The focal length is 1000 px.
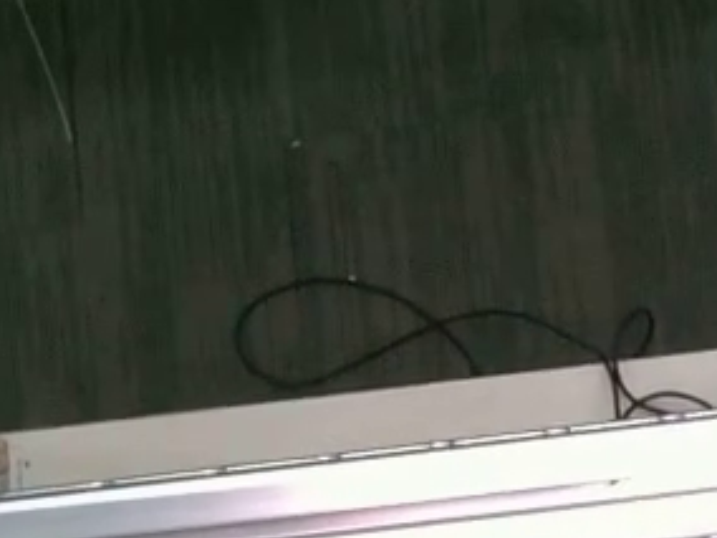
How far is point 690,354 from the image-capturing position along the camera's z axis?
3.331 ft

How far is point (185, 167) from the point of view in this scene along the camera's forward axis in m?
1.14

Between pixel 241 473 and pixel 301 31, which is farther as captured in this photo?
pixel 301 31

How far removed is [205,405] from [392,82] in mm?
405

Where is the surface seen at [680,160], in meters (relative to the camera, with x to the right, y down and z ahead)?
(0.347, -0.118, 1.048)

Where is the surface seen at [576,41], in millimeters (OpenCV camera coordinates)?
(238, -247, 1075)

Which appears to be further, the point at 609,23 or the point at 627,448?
the point at 609,23

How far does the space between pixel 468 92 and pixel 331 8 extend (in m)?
0.18

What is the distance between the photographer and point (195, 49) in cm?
114.3

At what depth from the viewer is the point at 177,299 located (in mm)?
1125

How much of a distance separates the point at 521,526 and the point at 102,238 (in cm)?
90.3

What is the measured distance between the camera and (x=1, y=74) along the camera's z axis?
3.863ft

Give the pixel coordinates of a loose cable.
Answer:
[438,324]

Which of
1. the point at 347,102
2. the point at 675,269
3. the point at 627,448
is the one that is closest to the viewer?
the point at 627,448

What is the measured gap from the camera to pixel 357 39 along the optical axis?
43.88 inches

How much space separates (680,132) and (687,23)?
0.393 ft

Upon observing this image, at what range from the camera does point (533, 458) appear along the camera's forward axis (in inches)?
12.25

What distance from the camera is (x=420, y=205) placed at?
1089 millimetres
